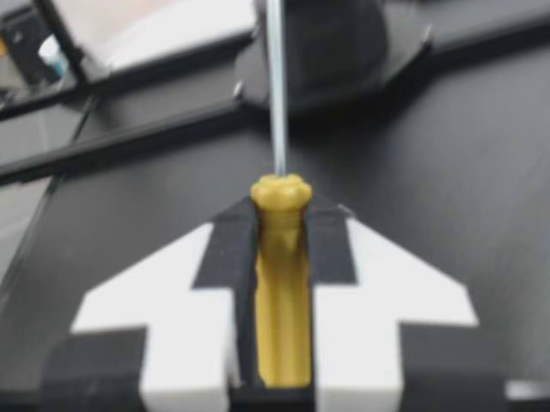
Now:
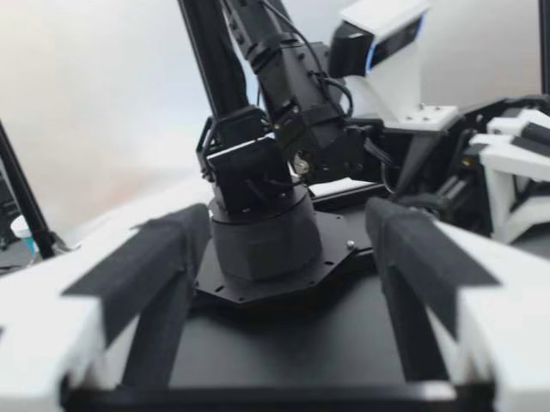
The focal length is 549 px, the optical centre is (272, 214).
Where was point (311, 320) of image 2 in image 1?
[377, 127]
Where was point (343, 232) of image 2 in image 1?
[414, 22]
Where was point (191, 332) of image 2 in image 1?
[235, 148]
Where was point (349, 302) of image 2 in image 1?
[422, 105]
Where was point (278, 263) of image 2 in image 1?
[336, 63]
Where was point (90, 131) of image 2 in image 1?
out of view
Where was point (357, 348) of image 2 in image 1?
[434, 156]
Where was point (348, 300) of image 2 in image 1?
[421, 103]
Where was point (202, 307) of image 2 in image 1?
[250, 119]
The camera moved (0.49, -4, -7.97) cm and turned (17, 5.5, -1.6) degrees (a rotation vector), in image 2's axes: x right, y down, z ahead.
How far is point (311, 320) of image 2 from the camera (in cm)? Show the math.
In image 1: (377, 127)
Lens distortion: small
With the camera's turn undone = (377, 127) rotated by (-17, -5.5, 1.6) degrees = (323, 293)
Disparity in y = 293 − 320 = -27 px
Pixels from centre = 293 − 214 = 79 px
Depth = (focal length × move down − pixels from centre × move ahead) ÷ disparity = (549 × (-4) − 79 × (-7.97)) ÷ (-27) = (-2196 − (-629.63)) ÷ (-27) = -1566.37 ÷ (-27) = 58.0 cm
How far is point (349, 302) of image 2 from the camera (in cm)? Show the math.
In image 1: (422, 105)
Lens distortion: small
With the camera's turn undone = (422, 105) rotated by (-17, -5.5, 1.6) degrees = (365, 273)
Disparity in y = 273 − 302 = -29 px
Pixels from centre = 273 − 214 = 59 px
Depth = (focal length × move down − pixels from centre × move ahead) ÷ disparity = (549 × (-4) − 59 × (-7.97)) ÷ (-29) = (-2196 − (-470.23)) ÷ (-29) = -1725.77 ÷ (-29) = 59.5 cm
